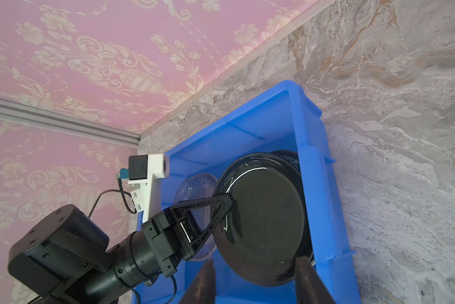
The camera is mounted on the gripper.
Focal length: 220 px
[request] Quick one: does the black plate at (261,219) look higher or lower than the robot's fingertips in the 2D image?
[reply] higher
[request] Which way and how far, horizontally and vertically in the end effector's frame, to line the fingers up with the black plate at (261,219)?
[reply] right: 0.4 inches and down: 4.8 inches
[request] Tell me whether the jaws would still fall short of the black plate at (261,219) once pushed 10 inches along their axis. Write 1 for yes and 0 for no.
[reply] 0
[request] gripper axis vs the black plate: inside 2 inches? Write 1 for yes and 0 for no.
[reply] 0
